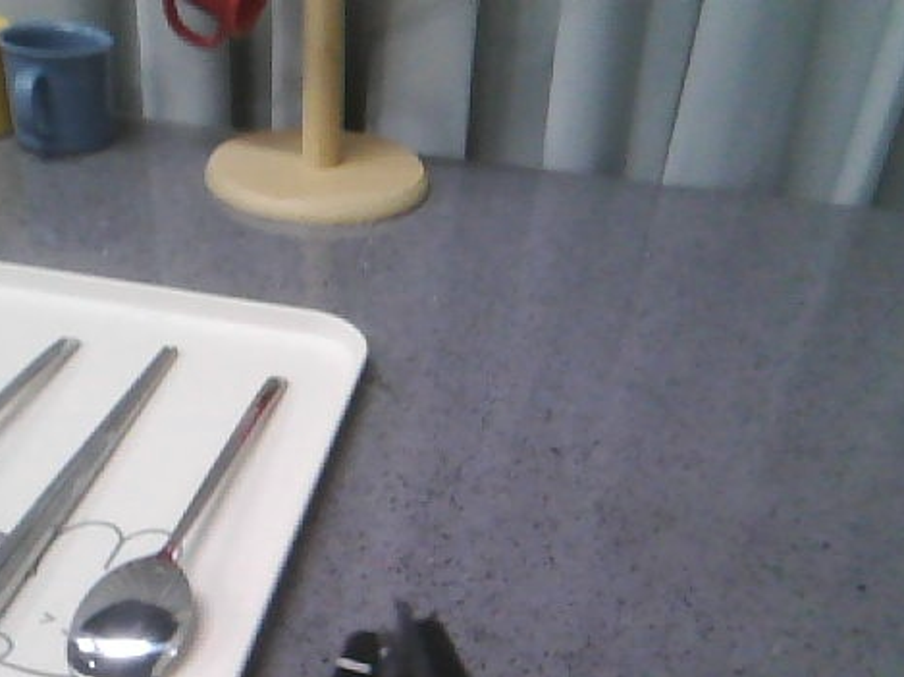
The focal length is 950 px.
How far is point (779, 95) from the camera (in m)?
0.650
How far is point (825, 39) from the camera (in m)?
0.632
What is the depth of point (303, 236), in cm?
57.5
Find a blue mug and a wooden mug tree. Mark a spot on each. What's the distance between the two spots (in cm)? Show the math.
Blue mug: at (54, 62), depth ≈ 61.7 cm
Wooden mug tree: at (320, 174), depth ≈ 62.5 cm
Offset across the image ≈ 18.4 cm
Depth offset = 62.5 - 61.7 = 0.8 cm
Straight-line distance = sqrt(offset across the image^2 + depth offset^2) = sqrt(18.4^2 + 0.8^2) = 18.4 cm
